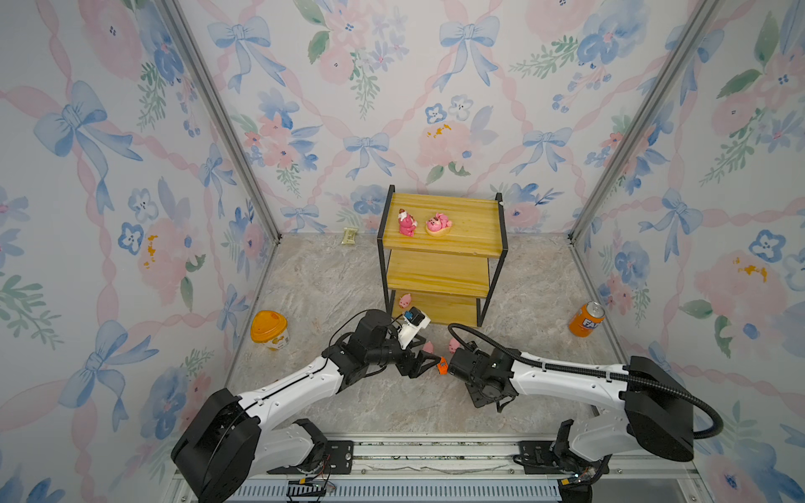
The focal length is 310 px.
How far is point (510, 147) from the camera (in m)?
0.989
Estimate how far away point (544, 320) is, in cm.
99.6
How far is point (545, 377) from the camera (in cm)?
52.6
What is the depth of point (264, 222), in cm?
117.6
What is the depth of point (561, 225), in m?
1.228
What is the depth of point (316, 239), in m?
1.215
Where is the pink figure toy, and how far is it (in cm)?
(407, 224), 71.7 cm
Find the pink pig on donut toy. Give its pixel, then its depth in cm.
(437, 226), 72.9 cm
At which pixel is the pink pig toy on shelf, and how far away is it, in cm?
(404, 300), 100.0 cm
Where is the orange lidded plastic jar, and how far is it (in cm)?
(269, 327), 85.3 cm
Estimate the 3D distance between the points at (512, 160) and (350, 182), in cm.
54.3
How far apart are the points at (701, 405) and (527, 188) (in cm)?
83.5
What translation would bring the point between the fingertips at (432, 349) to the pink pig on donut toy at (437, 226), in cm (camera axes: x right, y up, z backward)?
0.8, 30.2, 5.5
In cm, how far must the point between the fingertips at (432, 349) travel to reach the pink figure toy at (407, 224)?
31.7
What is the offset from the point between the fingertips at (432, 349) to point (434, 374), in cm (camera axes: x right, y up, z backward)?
1.4, -9.7, -10.6
